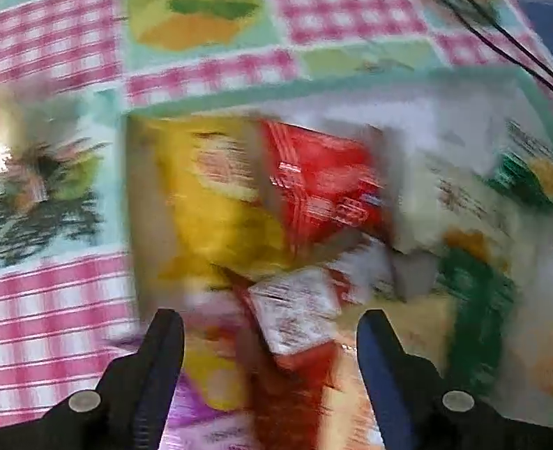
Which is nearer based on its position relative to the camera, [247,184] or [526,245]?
[247,184]

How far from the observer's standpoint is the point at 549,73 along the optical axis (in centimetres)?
30.7

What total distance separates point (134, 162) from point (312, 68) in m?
0.14

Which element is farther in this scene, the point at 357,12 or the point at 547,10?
the point at 547,10

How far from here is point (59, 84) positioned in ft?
0.88

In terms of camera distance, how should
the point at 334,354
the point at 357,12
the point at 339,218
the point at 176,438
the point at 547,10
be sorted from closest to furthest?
the point at 176,438
the point at 334,354
the point at 339,218
the point at 357,12
the point at 547,10

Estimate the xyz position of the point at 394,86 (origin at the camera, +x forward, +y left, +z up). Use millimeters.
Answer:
(266, -78, 91)

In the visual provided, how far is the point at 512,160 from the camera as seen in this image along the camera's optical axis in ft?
0.73

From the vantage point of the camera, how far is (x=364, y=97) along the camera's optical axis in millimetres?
267

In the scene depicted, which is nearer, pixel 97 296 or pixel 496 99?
pixel 97 296

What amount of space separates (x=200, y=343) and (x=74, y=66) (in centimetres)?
22.8

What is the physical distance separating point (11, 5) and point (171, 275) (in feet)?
1.04

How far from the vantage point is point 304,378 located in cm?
18.1

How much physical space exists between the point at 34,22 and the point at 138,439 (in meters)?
0.35

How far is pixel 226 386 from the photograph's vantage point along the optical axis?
15.6cm

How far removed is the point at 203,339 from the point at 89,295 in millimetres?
91

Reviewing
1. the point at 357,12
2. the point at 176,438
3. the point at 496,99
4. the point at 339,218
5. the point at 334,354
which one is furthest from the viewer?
the point at 357,12

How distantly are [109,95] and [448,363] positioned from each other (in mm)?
263

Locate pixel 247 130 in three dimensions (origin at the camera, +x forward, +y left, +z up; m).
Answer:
(0.214, 0.014, 0.048)

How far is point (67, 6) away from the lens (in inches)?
11.71

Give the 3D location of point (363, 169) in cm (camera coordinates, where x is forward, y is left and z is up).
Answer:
(19.8, -4.1, 2.6)

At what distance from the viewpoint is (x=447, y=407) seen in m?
0.07

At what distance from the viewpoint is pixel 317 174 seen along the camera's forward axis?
0.653ft
